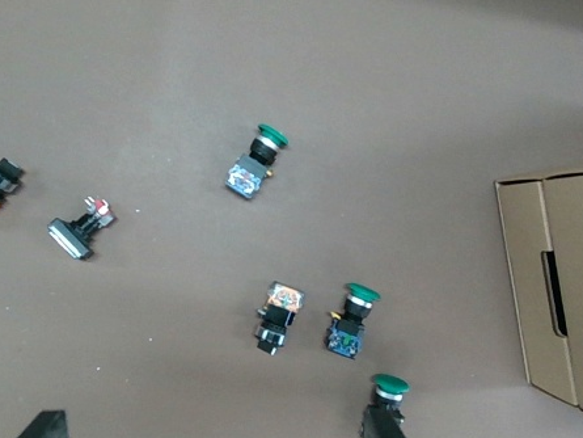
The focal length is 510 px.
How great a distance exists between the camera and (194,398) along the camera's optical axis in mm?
561

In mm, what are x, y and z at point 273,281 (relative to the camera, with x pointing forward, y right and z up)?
(574, -21, -71)

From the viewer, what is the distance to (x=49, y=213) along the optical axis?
0.543 metres

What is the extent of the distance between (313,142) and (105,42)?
25.6cm

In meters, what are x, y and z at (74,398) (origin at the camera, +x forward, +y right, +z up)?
(0.544, -0.245, -0.202)

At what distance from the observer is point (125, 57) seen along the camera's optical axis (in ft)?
1.825

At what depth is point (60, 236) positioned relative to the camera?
516 mm

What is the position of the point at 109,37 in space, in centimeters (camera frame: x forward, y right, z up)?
(55.4, -20.2, 20.1)

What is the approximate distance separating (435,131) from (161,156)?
313 millimetres

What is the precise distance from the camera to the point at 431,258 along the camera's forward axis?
59.8 centimetres

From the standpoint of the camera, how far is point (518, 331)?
0.610 metres

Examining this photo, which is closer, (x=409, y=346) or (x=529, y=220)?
(x=529, y=220)

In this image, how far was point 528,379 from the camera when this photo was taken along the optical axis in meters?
0.609

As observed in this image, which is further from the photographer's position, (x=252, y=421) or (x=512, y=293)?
(x=512, y=293)

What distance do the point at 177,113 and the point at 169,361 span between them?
27.9 cm

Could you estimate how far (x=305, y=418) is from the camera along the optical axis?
0.577m

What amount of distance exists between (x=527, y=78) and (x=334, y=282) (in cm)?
32.5

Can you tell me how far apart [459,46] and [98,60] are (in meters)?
0.408

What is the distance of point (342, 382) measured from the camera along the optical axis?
1.911 ft

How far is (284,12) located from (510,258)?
381mm

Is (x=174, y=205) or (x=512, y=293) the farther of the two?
(x=512, y=293)
